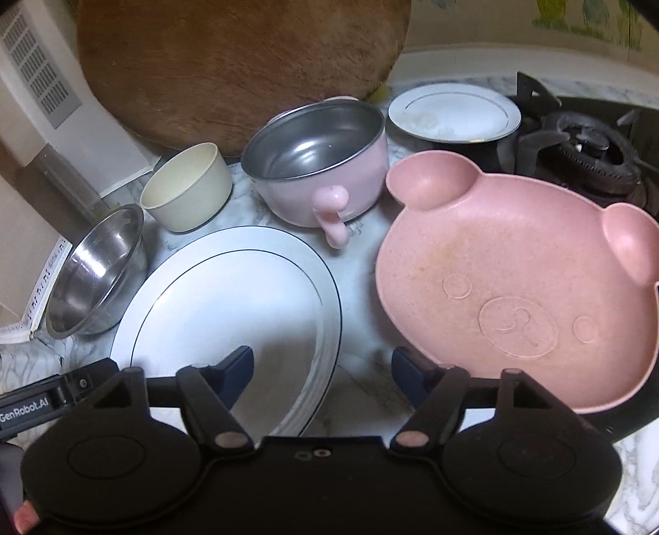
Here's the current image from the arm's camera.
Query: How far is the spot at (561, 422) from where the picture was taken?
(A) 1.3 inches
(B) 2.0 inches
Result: (B) 2.0 inches
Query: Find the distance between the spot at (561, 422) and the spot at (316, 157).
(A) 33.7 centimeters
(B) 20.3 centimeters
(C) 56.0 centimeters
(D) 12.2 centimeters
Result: (A) 33.7 centimeters
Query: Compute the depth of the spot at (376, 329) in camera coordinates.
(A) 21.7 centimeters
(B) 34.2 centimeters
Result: (A) 21.7 centimeters
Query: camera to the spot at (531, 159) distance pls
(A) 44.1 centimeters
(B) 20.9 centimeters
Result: (B) 20.9 centimeters
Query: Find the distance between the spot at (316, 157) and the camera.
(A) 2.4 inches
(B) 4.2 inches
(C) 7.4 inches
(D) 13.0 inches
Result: (D) 13.0 inches
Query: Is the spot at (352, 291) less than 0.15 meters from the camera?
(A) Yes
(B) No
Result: (B) No
